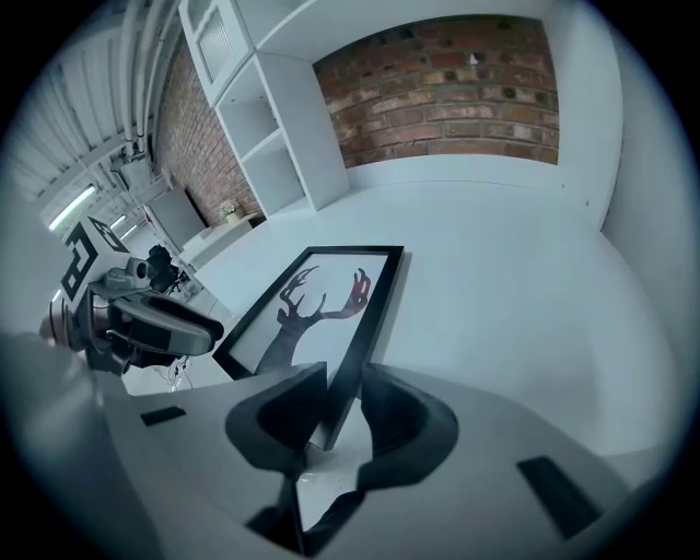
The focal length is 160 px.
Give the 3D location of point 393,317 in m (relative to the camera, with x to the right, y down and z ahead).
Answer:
(0.042, 0.032, 0.143)

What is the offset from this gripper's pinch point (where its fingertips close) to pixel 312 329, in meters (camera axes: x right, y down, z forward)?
(-0.022, -0.013, 0.029)

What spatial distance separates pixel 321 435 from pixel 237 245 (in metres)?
0.577

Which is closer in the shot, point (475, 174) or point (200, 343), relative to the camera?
point (200, 343)

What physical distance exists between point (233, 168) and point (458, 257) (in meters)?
1.451

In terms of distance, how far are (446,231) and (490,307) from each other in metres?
0.139

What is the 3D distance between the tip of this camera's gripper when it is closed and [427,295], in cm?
10.3

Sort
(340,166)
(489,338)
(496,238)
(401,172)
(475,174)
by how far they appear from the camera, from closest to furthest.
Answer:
1. (489,338)
2. (496,238)
3. (475,174)
4. (401,172)
5. (340,166)

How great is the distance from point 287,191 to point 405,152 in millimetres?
506

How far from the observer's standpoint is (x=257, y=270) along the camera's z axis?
29.7 cm

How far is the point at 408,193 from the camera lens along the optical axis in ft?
1.262

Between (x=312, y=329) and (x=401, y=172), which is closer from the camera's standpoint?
(x=312, y=329)

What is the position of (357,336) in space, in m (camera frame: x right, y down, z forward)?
(0.009, 0.042, 0.124)

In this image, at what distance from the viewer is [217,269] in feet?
1.270

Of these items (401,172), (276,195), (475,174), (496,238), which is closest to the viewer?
(496,238)

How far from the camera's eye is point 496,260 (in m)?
0.150

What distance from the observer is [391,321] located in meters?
0.141

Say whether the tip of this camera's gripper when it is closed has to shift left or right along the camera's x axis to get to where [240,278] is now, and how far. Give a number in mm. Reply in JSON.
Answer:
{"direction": "left", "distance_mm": 204}

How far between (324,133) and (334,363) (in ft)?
2.051

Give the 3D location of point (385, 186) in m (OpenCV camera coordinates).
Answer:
(0.131, -0.319, 0.495)

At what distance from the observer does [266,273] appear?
0.273m

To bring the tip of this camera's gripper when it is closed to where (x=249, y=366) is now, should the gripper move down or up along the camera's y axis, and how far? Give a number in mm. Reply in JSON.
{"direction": "down", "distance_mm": 22}

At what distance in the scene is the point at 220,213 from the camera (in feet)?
3.742

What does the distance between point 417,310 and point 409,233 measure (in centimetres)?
14.1

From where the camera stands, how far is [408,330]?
13.0 cm

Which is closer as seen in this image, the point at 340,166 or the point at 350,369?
the point at 350,369

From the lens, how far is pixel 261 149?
0.411 meters
